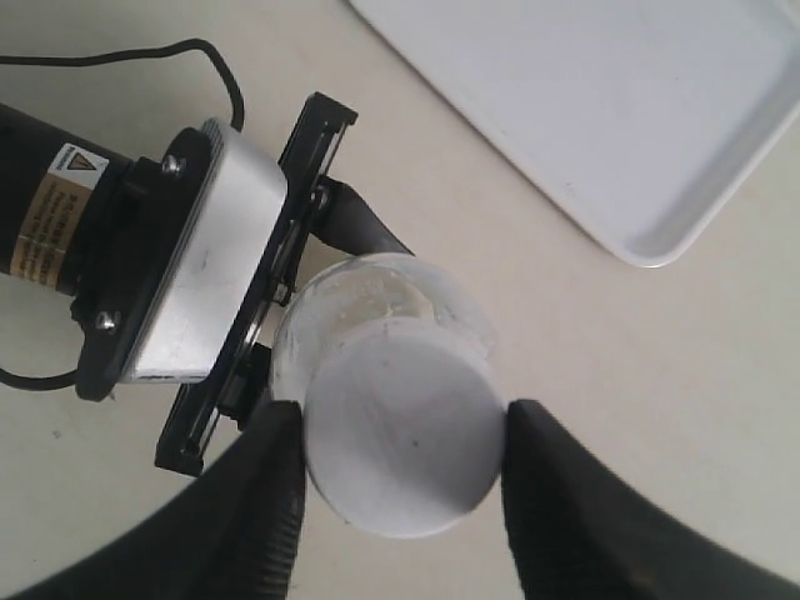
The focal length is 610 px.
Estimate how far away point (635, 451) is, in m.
0.363
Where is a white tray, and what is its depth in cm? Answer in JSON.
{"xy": [638, 109], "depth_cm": 37.6}
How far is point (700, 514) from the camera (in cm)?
36.5
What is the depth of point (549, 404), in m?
0.358
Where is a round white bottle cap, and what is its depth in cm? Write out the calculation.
Location: (406, 409)
Endpoints: (405, 319), (405, 536)
Span in pixels = 536 - 319 = 217 px
Physical span ~ 4.2 cm
Depth = focal length * physical span / span in pixels = 610 * 4.2 / 217 = 11.8 cm
